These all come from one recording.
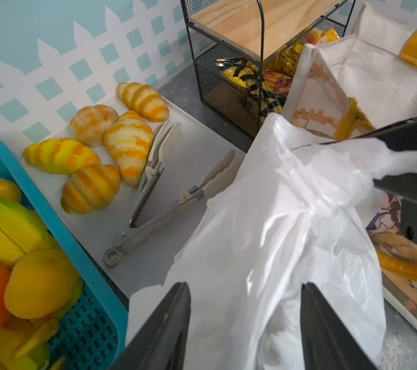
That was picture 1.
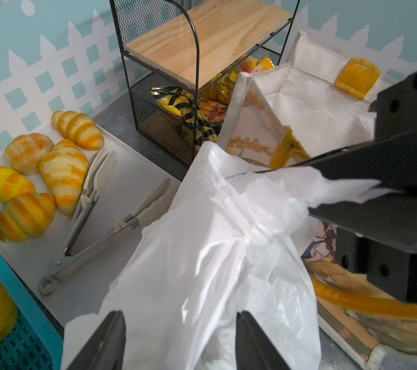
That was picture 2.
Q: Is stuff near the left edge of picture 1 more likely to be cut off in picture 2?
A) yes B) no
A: A
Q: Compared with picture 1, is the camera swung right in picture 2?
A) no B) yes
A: B
